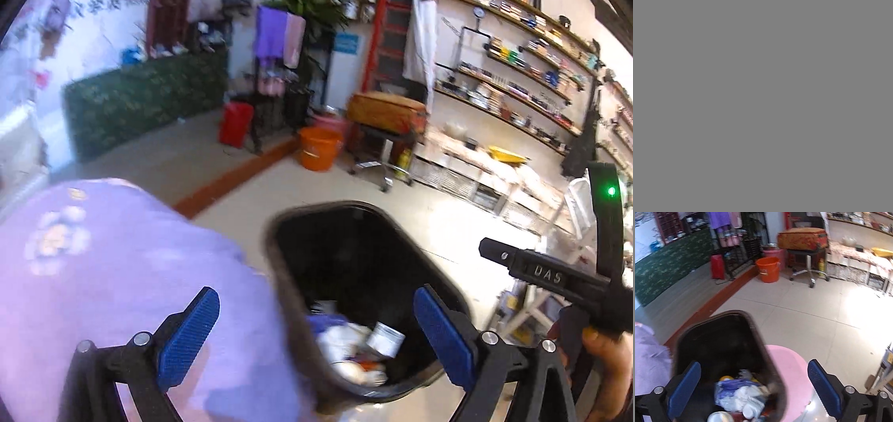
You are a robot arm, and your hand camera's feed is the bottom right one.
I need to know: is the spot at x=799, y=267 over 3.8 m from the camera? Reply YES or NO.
NO
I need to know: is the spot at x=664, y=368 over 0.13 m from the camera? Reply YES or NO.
YES
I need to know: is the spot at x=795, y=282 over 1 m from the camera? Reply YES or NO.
YES
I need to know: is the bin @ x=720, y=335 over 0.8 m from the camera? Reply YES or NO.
NO
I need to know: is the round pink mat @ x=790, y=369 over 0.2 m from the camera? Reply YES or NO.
YES
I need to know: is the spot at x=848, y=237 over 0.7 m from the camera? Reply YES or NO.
YES
